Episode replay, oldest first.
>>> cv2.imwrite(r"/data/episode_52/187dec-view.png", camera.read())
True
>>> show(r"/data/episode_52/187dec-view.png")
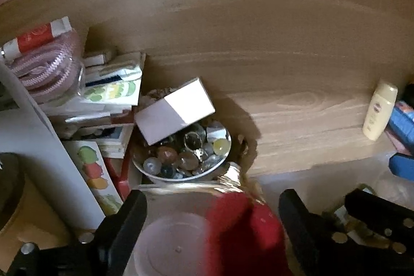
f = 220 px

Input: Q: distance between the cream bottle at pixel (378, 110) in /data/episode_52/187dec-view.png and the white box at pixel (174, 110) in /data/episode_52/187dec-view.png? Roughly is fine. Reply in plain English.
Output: Roughly 31 cm.
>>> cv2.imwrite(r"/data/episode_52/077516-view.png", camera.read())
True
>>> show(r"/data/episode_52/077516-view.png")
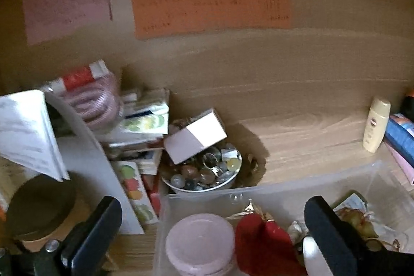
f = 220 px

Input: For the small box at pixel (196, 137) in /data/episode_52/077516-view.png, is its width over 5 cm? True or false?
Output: false
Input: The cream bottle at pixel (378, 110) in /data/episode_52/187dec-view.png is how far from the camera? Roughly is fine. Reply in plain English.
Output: 28 cm or so.
